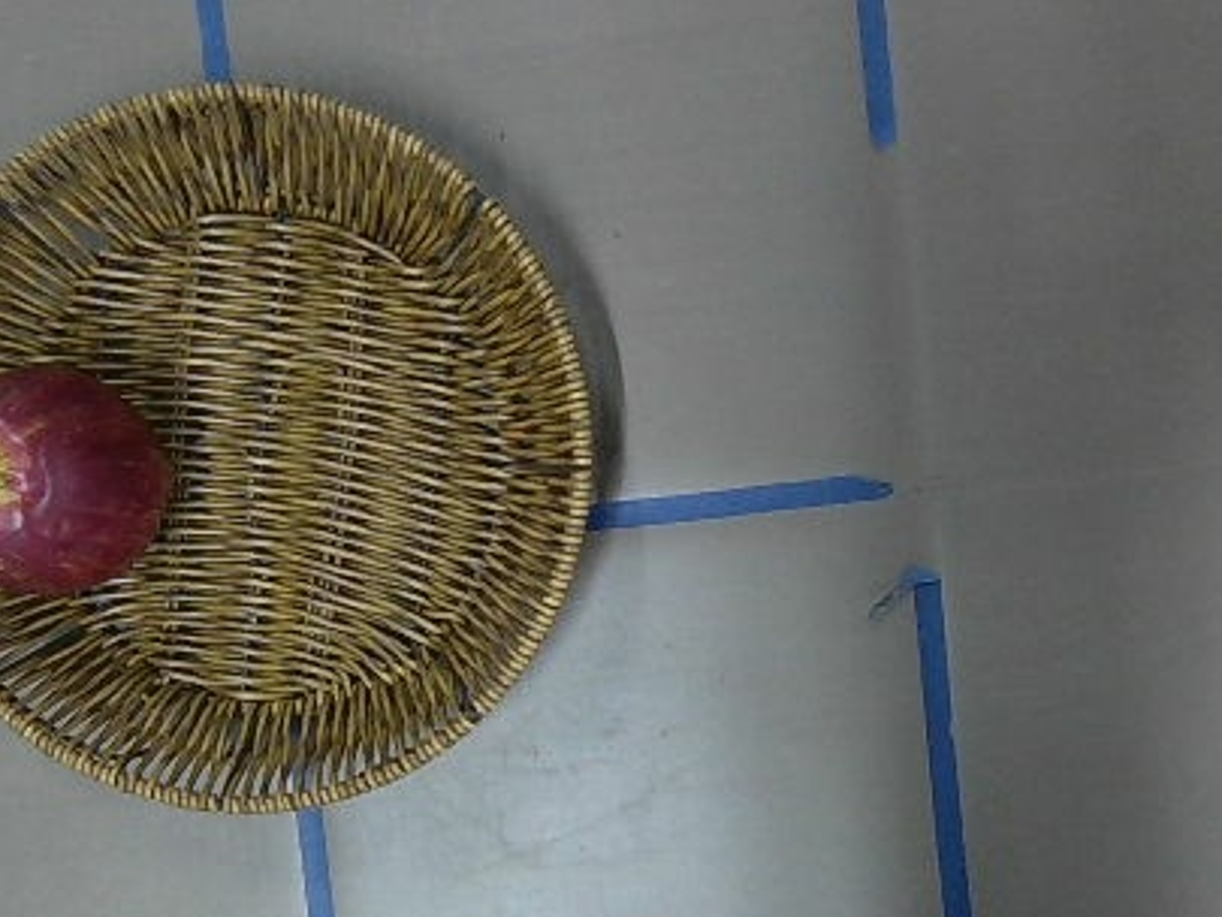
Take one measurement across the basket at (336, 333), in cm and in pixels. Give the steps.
Actual size ≈ 25.0 cm
Edges: (138, 795), (336, 104)
Size in pixels = √((336 - 138)² + (795 - 104)²) = 719 px
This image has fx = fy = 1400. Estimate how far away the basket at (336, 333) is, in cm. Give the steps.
Depth = focal length × actual size / size in pixels = 1400 × 25.0 / 719 = 48.7 cm
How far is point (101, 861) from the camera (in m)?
0.536
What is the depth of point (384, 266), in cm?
51.0
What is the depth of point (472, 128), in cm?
51.1
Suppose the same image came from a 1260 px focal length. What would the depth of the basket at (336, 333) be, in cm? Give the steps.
Depth = focal length × actual size / size in pixels = 1260 × 25.0 / 719 = 43.8 cm
